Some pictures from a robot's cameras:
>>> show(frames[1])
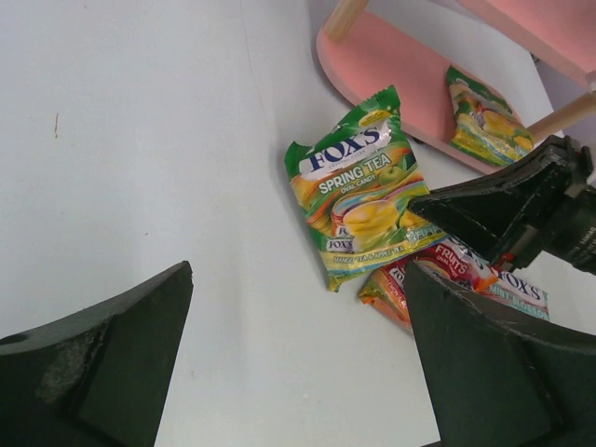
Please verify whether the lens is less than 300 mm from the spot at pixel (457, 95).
no
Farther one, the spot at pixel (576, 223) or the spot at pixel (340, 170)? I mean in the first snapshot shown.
the spot at pixel (340, 170)
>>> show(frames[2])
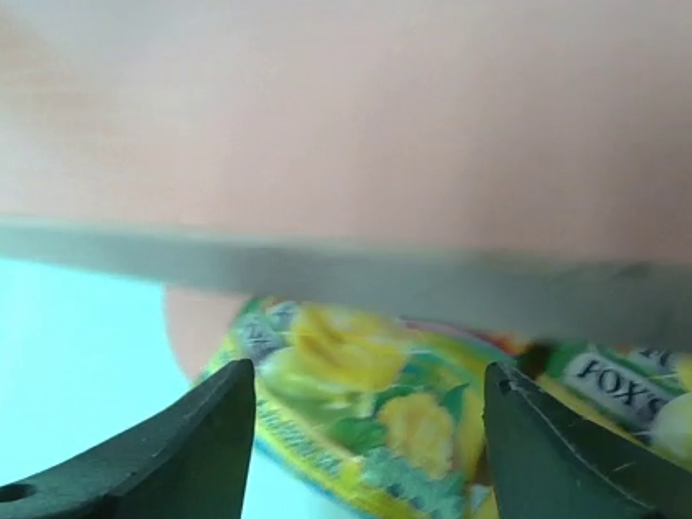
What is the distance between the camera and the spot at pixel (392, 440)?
approx. 199 mm
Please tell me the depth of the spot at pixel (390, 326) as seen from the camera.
approx. 214 mm
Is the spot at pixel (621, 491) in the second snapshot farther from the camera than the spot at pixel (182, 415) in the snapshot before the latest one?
no
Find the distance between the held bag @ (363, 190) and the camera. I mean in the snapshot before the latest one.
approx. 350 mm
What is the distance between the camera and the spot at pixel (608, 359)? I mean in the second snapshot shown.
approx. 170 mm
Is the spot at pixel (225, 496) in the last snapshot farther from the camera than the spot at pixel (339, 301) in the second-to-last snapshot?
no
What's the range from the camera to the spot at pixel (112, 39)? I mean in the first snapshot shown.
approx. 366 mm
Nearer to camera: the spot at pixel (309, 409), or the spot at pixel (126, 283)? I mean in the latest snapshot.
the spot at pixel (309, 409)
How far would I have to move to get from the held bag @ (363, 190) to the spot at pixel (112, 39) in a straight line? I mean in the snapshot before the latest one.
approx. 297 mm
